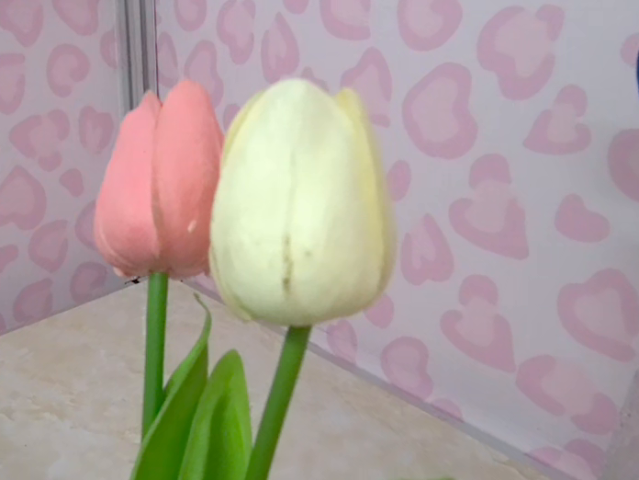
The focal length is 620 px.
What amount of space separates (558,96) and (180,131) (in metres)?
0.414

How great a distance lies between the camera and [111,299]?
720 mm

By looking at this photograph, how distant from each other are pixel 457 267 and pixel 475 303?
0.108ft

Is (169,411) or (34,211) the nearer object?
(169,411)

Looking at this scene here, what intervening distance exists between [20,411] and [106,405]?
0.257ft

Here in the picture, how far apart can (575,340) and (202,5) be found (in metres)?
0.490

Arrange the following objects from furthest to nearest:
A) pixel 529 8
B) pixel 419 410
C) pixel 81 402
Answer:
1. pixel 419 410
2. pixel 81 402
3. pixel 529 8

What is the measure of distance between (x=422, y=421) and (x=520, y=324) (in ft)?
0.372

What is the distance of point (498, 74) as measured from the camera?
0.517 m

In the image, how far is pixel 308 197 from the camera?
112 millimetres

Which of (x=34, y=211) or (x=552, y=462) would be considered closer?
(x=552, y=462)

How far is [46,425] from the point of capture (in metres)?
0.507

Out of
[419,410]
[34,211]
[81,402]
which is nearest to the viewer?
[81,402]

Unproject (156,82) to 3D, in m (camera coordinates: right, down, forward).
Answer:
(-0.213, -0.188, 0.773)

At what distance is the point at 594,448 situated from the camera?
0.535 metres

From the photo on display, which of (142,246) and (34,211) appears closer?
(142,246)

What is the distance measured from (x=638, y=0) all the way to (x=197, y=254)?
41.9 centimetres

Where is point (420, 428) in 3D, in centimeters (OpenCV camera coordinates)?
(8.3, 15.5, 55.7)

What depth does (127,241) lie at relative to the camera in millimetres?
135

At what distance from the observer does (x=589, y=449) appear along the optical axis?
53.7cm

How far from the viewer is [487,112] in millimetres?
529

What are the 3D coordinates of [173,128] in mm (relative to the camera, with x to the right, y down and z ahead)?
(-34, -24, 139)

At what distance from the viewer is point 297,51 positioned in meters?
0.630
